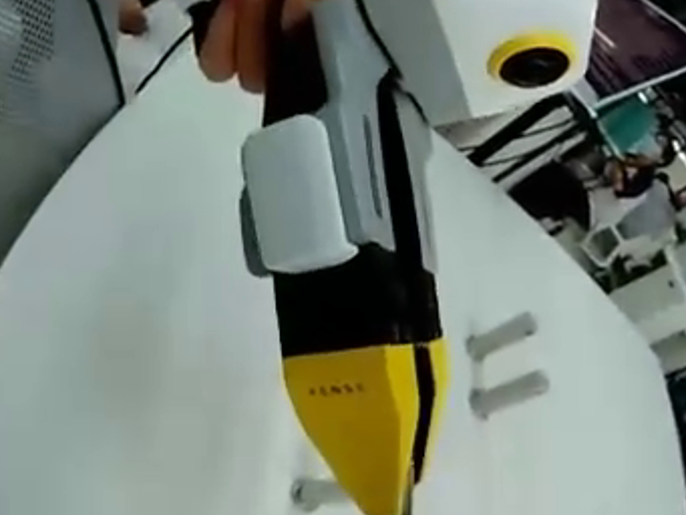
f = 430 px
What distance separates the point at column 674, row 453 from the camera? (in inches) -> 26.4 inches
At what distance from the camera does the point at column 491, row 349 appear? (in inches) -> 13.4 inches
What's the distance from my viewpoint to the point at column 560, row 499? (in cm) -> 32.8 centimeters
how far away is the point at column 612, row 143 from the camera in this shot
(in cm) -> 154.8 centimeters
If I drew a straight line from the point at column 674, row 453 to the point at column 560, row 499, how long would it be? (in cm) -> 66.3 centimeters
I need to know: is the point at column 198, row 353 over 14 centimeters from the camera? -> yes
